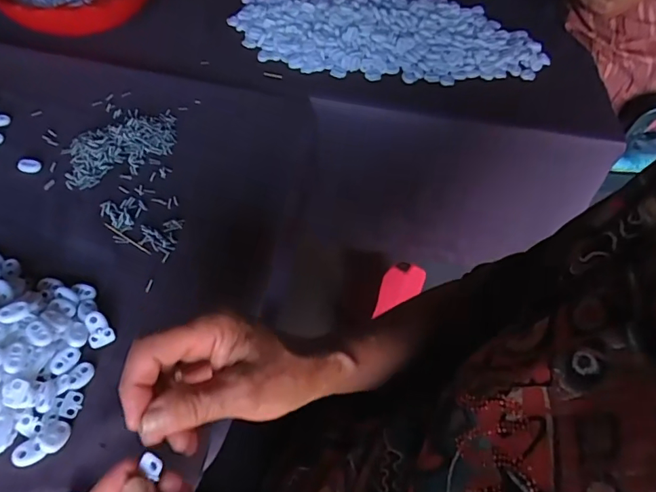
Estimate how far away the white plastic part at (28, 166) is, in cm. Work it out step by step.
Edge pixels: (16, 165), (42, 167)
Physical size ≈ 2.6 cm
Size in pixels = √((42 − 16)² + (167 − 165)²) = 26 px
Focal length ≈ 490 px
Distance = focal length × physical size ÷ size in pixels = 490 × 2.6 ÷ 26 = 49.0 cm
